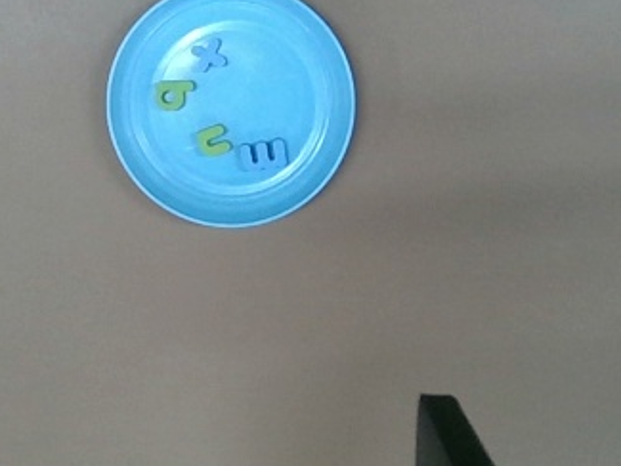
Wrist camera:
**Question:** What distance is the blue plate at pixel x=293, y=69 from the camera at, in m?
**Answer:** 0.60 m

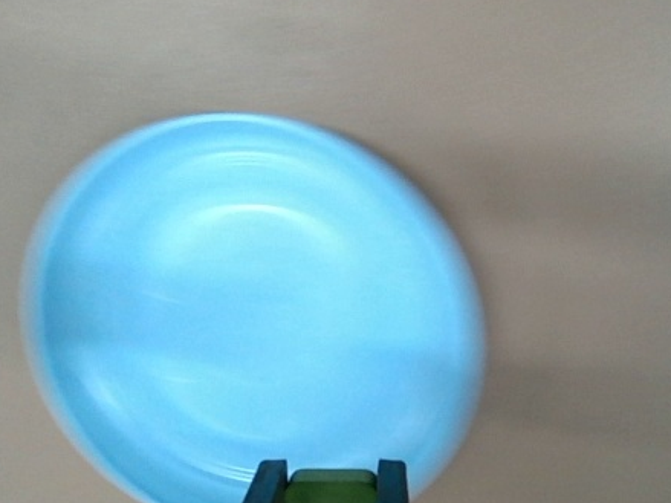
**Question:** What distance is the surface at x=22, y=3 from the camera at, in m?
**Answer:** 0.27 m

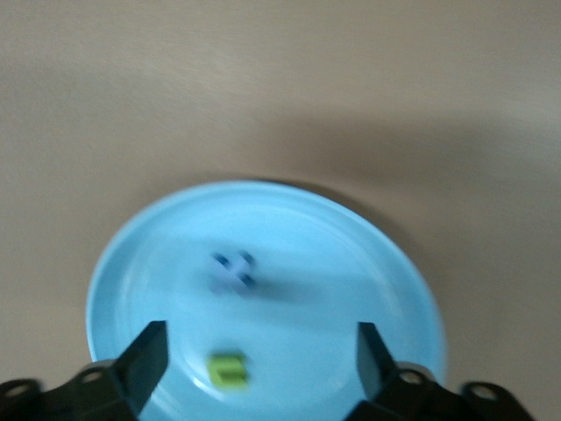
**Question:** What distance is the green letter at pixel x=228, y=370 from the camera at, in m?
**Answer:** 0.21 m

